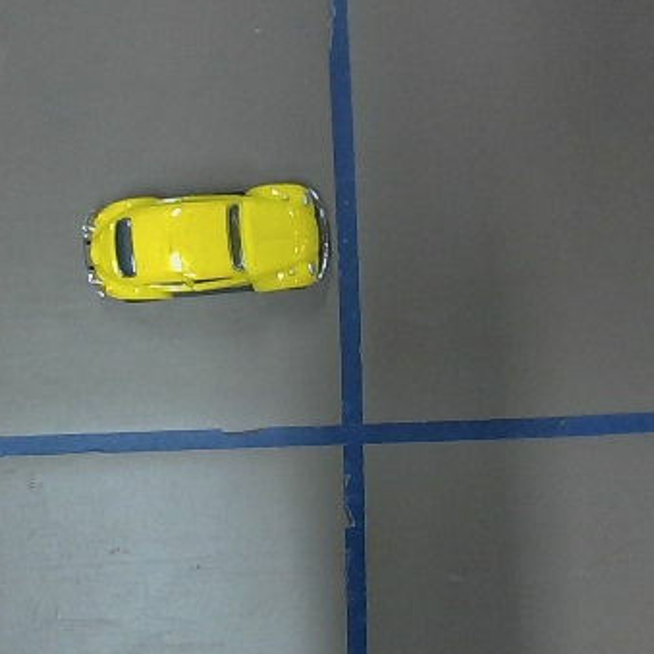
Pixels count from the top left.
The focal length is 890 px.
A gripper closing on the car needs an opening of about 0.044 m.
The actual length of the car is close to 0.115 m.
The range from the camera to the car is 0.408 m.
